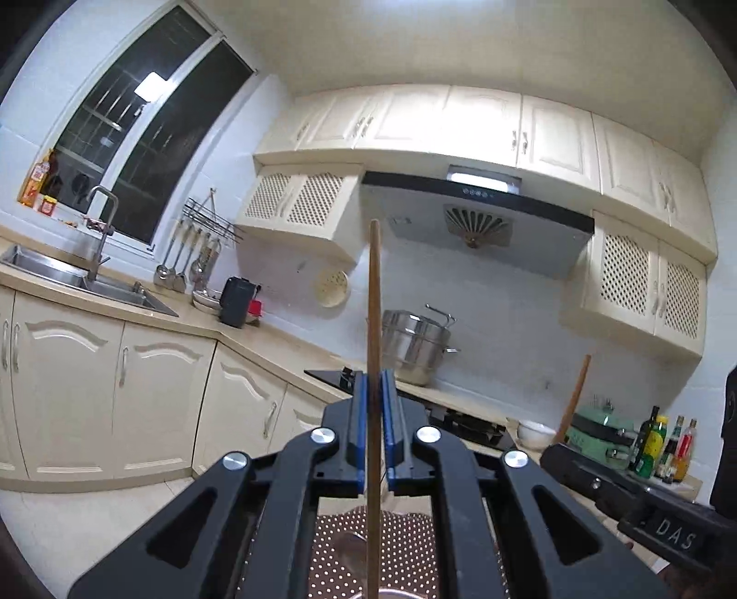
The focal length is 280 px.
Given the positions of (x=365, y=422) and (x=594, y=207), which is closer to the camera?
(x=365, y=422)

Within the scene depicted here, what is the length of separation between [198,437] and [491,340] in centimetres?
135.9

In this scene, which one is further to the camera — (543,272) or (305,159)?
(305,159)

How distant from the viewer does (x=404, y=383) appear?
94.8cm

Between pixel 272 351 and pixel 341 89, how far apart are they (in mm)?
1499

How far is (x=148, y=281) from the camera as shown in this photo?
110.4 cm

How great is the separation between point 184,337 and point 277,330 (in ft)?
2.407

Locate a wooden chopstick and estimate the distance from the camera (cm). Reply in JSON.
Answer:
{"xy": [374, 300], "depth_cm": 14.1}

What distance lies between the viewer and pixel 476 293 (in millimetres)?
1245

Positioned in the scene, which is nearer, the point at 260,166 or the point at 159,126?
the point at 159,126

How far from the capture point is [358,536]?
0.997 feet

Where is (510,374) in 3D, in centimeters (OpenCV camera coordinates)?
(61.3, 29.6, 111.8)

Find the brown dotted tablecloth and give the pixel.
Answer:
(406,553)

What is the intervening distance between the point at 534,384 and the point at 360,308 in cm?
91.5

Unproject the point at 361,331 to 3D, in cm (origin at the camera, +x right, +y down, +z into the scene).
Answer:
(-4.4, 11.7, 140.2)

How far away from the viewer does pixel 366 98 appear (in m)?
1.212

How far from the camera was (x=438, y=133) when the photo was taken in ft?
3.321

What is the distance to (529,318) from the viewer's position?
1131 mm

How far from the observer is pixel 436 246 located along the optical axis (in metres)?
1.357
